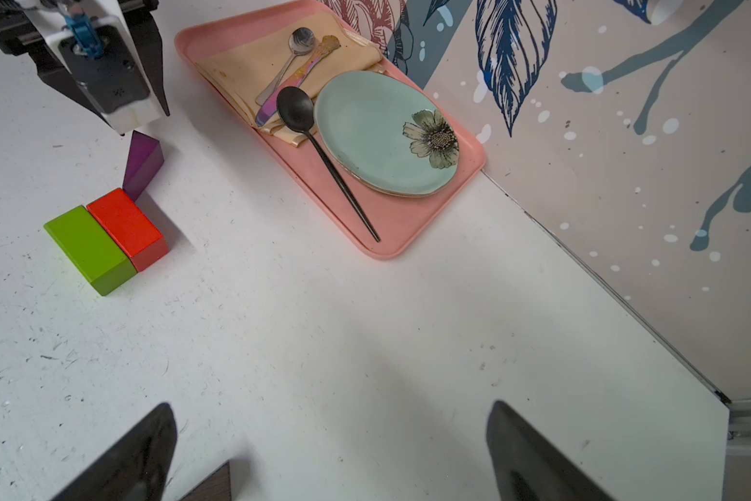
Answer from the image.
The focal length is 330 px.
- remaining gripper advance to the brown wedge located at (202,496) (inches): 1.9
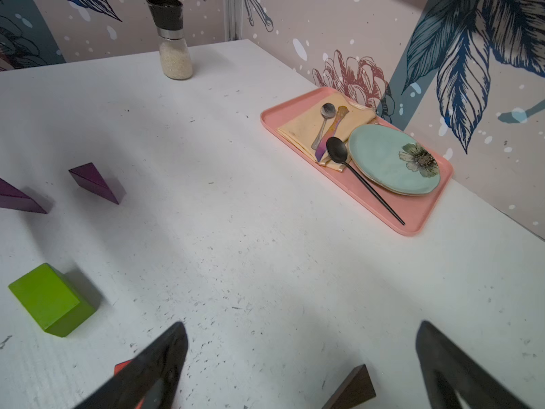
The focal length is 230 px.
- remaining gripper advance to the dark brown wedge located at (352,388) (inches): 2.4
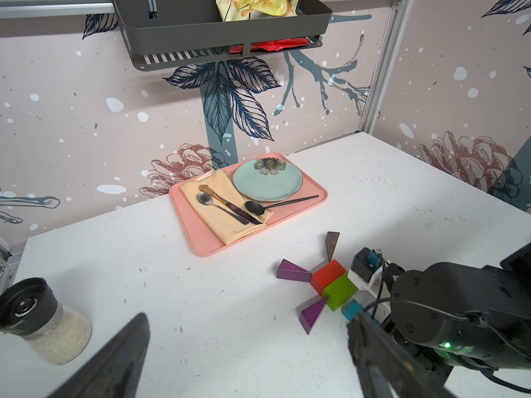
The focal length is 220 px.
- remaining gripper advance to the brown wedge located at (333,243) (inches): 12.2
